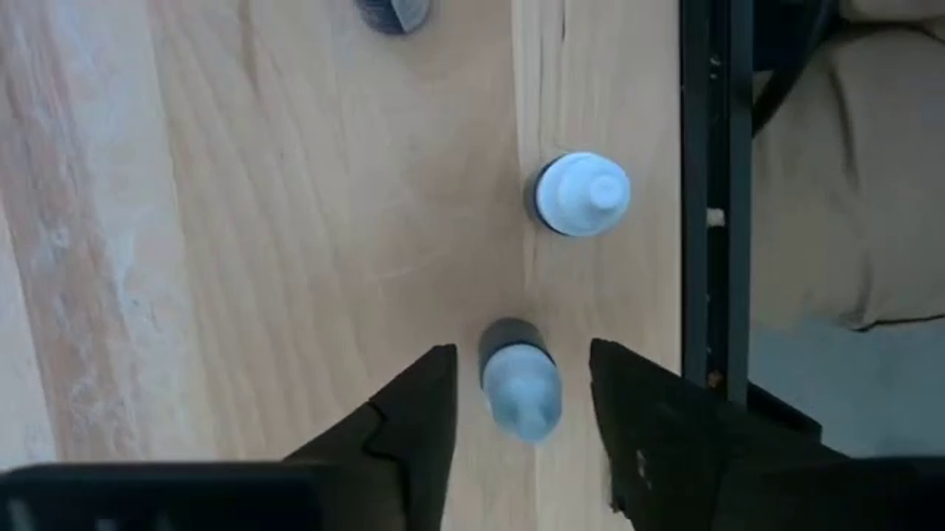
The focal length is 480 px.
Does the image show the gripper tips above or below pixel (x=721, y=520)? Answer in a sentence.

The gripper tips appear above pixel (x=721, y=520) in the image.

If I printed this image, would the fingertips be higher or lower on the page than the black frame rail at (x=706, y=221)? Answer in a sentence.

The fingertips are lower in the image.

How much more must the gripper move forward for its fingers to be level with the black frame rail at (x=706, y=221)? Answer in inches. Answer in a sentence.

In the pointing direction, the distance still to close between the jaws and the black frame rail at (x=706, y=221) is 1.4 in.

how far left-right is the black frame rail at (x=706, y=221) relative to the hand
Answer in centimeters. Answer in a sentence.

The lateral move that lines the hand up with the black frame rail at (x=706, y=221) is 5.5 cm to the right.

